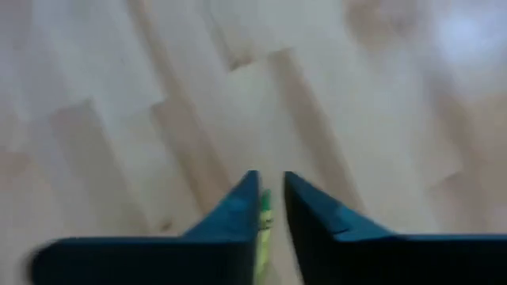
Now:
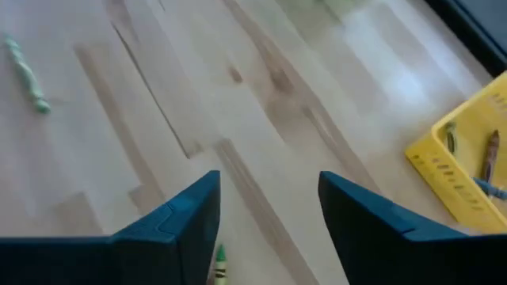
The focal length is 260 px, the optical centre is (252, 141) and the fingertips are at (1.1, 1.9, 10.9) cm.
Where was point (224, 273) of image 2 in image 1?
[270, 223]
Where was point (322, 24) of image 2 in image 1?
out of view
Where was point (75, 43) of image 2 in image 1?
out of view
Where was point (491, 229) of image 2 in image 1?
out of view
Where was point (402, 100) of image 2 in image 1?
out of view
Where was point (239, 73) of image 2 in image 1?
out of view
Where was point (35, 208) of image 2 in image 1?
[29, 114]
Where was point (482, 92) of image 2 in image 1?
out of view
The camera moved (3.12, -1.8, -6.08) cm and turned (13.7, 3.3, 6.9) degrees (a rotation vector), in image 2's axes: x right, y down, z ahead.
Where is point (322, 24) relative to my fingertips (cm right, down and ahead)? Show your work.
In image 1: out of view, so can't triangulate
Depth by eye ≈ 30.1 cm
Right of the camera ≈ 8.3 cm
Down from the camera ≈ -13.7 cm
Offset = (right, down, depth) - fingertips = (8.3, -13.7, 30.1) - (1.1, 1.9, 10.9) = (7.2, -15.6, 19.2) cm
Between the fingers? no
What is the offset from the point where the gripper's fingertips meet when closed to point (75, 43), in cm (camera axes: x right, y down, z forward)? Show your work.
In image 1: out of view, so can't triangulate
Depth by eye ≈ 25.4 cm
Right of the camera ≈ -17.5 cm
Down from the camera ≈ -9.8 cm
Offset = (right, down, depth) - fingertips = (-17.5, -9.8, 25.4) - (1.1, 1.9, 10.9) = (-18.6, -11.7, 14.5) cm
Between the fingers? no
